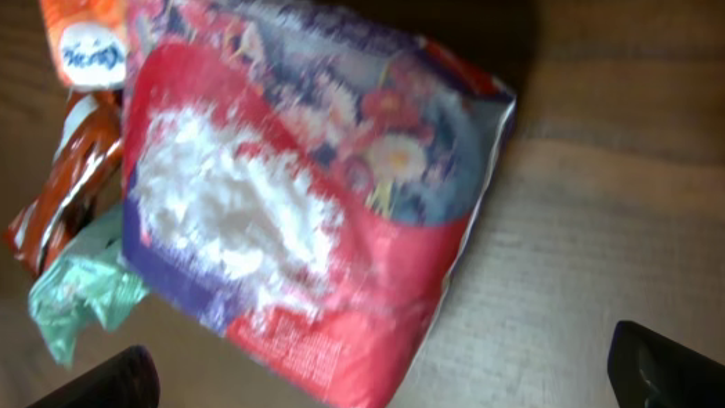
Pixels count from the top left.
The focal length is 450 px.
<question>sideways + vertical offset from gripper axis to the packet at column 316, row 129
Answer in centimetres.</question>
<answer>Left by 1.5 centimetres, up by 4.0 centimetres</answer>
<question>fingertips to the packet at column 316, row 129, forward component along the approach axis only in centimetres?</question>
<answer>4.9 centimetres</answer>
